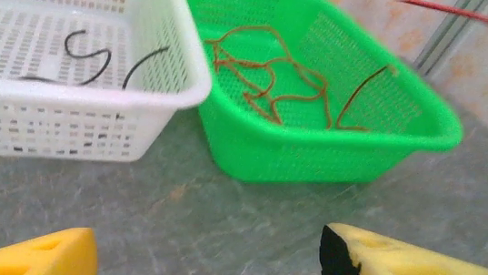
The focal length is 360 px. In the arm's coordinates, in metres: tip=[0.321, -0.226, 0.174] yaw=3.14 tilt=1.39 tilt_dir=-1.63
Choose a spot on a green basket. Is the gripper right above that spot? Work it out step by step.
Green basket: pixel (407, 119)
Going straight down, the gripper lands: below the picture
Offset right in the picture ~ 0.257 m
Offset up in the picture ~ 0.255 m
Picture right, in the arm's axes = (cos(yaw), sin(yaw)) = (cos(3.14), sin(3.14)) = (-1.000, 0.002)
Picture up, in the arm's axes = (-sin(yaw), cos(yaw)) = (-0.002, -1.000)
Move = offset right * picture right + offset up * picture up = 0.257 * (-1.000, 0.002) + 0.255 * (-0.002, -1.000) = (-0.258, -0.254) m
New position = tip + move = (0.321, -0.226) + (-0.258, -0.254) = (0.063, -0.480) m
Distance to move = sqrt((-0.258)**2 + (-0.254)**2) = 0.362 m
Lined up (within 0.02 m)? 0.362 >= 0.02, so no
